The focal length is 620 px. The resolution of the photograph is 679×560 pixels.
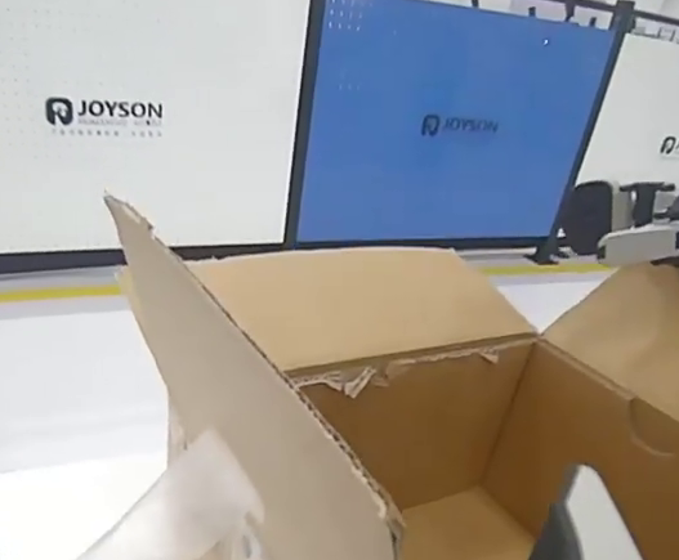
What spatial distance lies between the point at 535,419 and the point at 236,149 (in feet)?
7.23

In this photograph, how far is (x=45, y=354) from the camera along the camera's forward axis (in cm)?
185.7

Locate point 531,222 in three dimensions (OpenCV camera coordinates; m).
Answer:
(0.936, -0.265, 3.347)

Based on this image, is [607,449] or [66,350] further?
[66,350]

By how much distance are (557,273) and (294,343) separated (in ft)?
9.98

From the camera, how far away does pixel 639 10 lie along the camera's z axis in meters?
3.11

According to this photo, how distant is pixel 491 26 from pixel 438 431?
264.3 cm

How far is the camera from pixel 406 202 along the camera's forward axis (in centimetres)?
298.7

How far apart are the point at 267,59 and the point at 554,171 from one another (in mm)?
1544

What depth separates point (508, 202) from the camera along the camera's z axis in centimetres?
323.1

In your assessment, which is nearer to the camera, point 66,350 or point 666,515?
point 666,515

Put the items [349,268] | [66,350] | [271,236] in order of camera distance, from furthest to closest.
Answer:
[271,236] > [66,350] > [349,268]

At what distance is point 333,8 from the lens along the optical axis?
99.03 inches

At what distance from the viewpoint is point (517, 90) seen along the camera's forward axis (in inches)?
118.41

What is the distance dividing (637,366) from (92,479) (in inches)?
16.88

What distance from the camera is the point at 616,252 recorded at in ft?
1.44

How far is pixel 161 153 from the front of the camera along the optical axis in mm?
2405

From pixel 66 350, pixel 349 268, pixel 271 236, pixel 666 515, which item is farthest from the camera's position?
pixel 271 236

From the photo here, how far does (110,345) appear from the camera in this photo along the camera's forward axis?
6.457 feet

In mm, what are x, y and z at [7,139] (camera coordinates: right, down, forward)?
(-1131, -493, 2129)

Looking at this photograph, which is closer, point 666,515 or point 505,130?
point 666,515

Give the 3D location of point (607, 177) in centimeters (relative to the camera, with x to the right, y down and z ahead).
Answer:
(130.1, -48.0, 340.5)

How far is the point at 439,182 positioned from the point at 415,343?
8.698 ft
